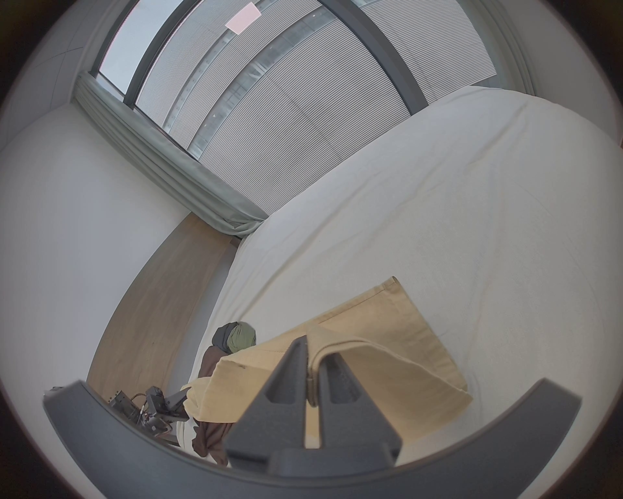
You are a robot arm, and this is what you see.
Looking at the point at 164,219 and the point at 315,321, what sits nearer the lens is the point at 315,321.
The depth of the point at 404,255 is 12 inches.
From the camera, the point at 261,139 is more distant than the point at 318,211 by 11 inches.
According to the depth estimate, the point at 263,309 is 21 inches from the camera.
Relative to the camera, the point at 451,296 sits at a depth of 8 inches.
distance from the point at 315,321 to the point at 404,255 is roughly 9 inches
